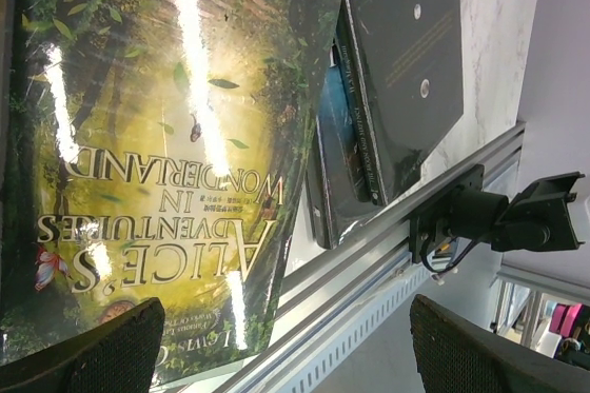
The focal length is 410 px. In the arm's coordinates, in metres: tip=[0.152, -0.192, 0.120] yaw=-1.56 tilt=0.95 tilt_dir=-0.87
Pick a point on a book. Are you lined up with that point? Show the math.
Book: at (154, 118)
Spot straight below the gripper: (182, 260)
Offset right in the picture ≈ -0.009 m
Offset up in the picture ≈ 0.063 m
Picture right, in the arm's axes = (cos(yaw), sin(yaw)) = (cos(-1.56), sin(-1.56)) = (0.011, -1.000)
Picture up, in the arm's axes = (-sin(yaw), cos(yaw)) = (1.000, 0.011)
Move = offset right * picture right + offset up * picture up = -0.009 * (0.011, -1.000) + 0.063 * (1.000, 0.011) = (0.063, 0.010) m
Target = tip + move = (0.152, -0.192) + (0.063, 0.010) = (0.215, -0.182) m
Distance to move = sqrt(0.063^2 + 0.010^2) = 0.064 m
Lined up (within 0.02 m)? 0.064 >= 0.02, so no
